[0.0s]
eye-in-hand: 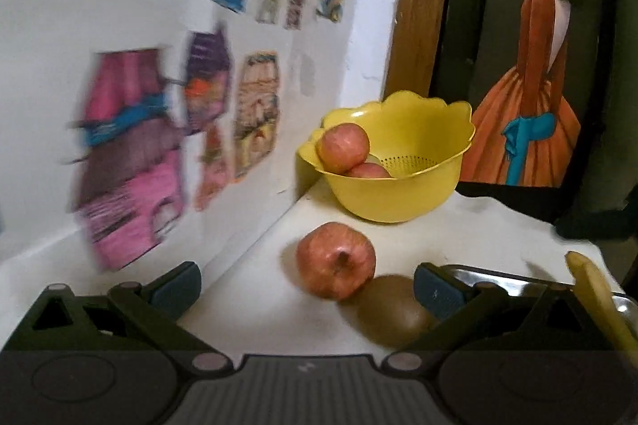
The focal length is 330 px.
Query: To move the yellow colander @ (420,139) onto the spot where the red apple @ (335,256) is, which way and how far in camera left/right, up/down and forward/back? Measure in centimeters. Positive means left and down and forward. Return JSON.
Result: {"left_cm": 14, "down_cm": 12, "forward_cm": -21}
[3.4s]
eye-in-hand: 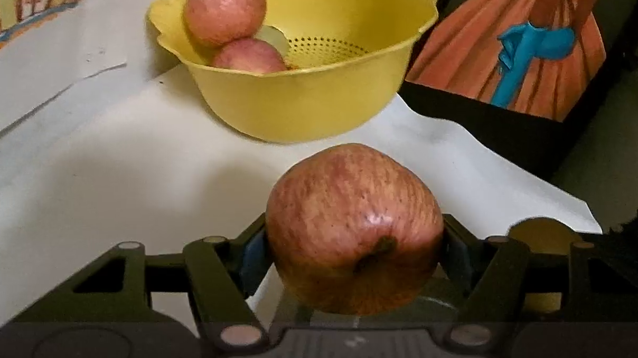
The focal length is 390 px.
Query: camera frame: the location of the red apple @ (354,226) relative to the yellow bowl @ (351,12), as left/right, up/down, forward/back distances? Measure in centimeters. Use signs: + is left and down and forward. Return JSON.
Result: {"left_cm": 0, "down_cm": 14, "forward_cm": -24}
